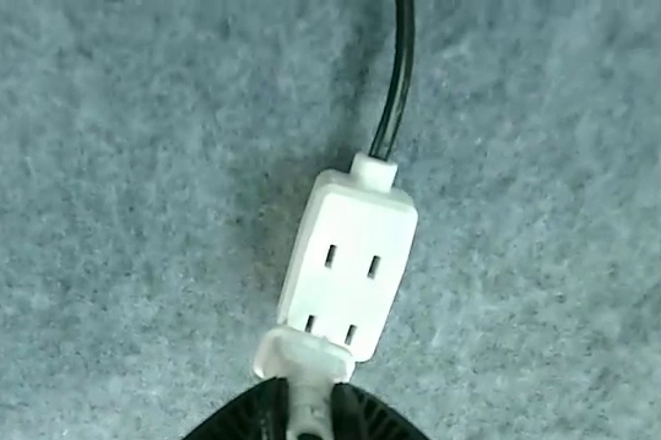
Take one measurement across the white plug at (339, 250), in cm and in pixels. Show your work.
Physical size ≈ 2.9 cm
Edges: (297, 236), (402, 271)
Size in the image = √((402 - 297)² + (271 - 236)²) = 111 px
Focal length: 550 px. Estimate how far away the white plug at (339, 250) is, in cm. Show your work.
Depth = focal length · physical size / size in the image = 550 · 2.9 / 111 = 14.4 cm
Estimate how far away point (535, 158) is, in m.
0.154
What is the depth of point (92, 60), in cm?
14.0
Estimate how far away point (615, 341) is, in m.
0.179
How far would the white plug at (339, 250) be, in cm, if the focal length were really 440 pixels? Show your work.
Depth = focal length · physical size / size in the image = 440 · 2.9 / 111 = 11.5 cm
